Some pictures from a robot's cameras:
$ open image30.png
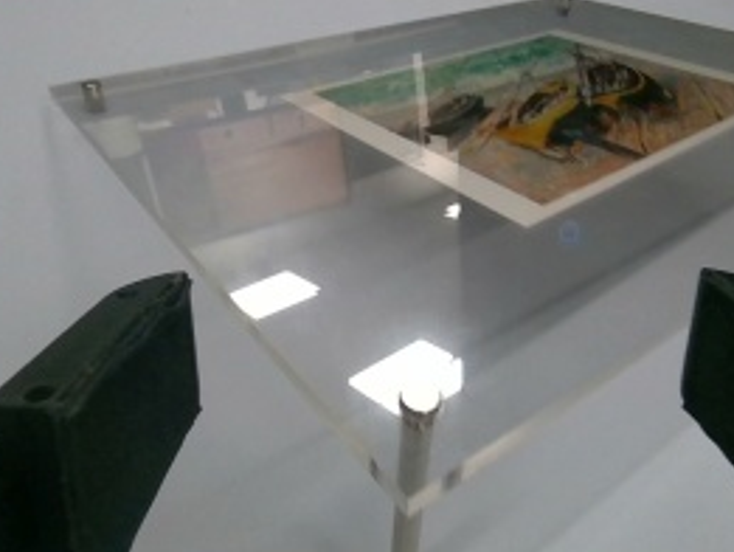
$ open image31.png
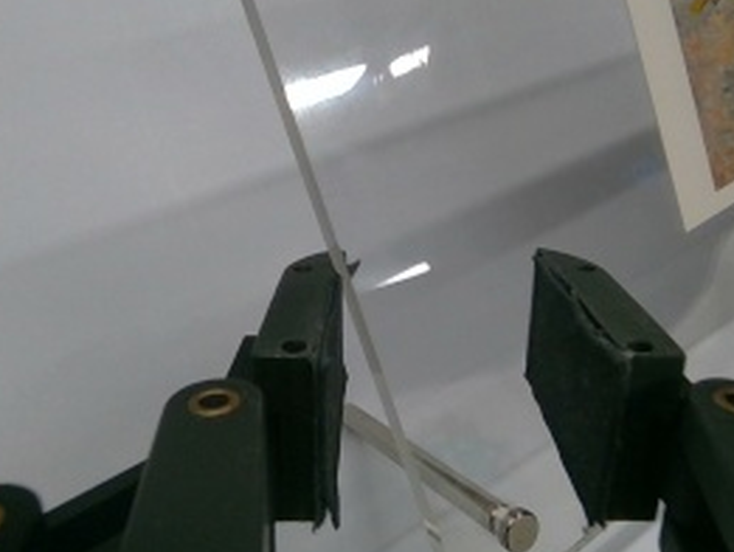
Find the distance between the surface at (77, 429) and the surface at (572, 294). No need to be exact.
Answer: 13 cm
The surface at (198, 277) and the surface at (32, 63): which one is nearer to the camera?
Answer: the surface at (198, 277)
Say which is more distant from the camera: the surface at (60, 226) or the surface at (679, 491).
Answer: the surface at (60, 226)
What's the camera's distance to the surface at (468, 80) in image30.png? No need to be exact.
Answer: 26 cm
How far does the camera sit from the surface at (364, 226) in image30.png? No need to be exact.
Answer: 17 cm
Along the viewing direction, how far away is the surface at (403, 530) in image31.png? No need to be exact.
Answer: 15 cm
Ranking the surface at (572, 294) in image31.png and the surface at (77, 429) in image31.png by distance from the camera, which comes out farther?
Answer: the surface at (77, 429) in image31.png
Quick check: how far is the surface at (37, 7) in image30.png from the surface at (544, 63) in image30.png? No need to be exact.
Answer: 26 cm
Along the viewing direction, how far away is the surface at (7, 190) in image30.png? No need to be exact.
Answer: 22 cm
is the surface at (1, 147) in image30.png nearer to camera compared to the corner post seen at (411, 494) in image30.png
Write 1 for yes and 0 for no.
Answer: 0
